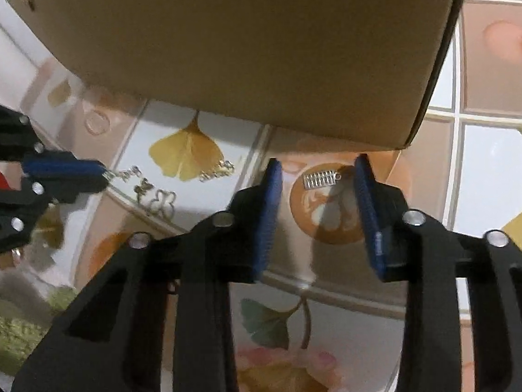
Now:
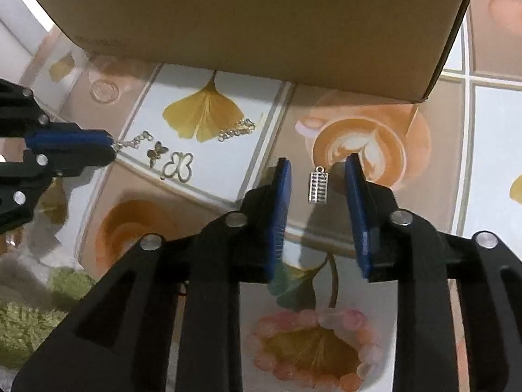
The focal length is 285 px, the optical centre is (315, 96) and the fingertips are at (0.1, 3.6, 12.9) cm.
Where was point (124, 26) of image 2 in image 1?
[110, 64]
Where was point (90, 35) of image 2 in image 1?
[83, 66]
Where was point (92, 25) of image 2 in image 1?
[83, 58]
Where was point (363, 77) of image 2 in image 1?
[342, 122]
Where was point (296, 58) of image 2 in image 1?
[275, 101]
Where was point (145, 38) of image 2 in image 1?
[130, 76]
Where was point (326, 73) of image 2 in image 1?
[304, 116]
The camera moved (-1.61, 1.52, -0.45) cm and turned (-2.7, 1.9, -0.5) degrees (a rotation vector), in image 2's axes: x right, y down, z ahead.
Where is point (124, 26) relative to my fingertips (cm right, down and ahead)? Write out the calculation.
In image 1: (110, 64)
Lens distortion: too large to triangulate
Estimated depth ≈ 14.3 cm
Right of the camera ≈ -11.8 cm
Down from the camera ≈ -4.3 cm
Offset = (right, down, depth) - fingertips = (-11.8, -4.3, 14.3) - (0.1, 3.6, 12.9) = (-11.9, -7.9, 1.4) cm
If I closed now, would that point be between the fingertips? no
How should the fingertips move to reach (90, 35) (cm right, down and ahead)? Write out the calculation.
In image 1: (83, 66)
Lens distortion: too large to triangulate
Estimated depth ≈ 16.8 cm
Right of the camera ≈ -17.6 cm
Down from the camera ≈ -4.8 cm
Offset = (right, down, depth) - fingertips = (-17.6, -4.8, 16.8) - (0.1, 3.6, 12.9) = (-17.7, -8.4, 3.9) cm
If I closed now, would that point be between the fingertips? no
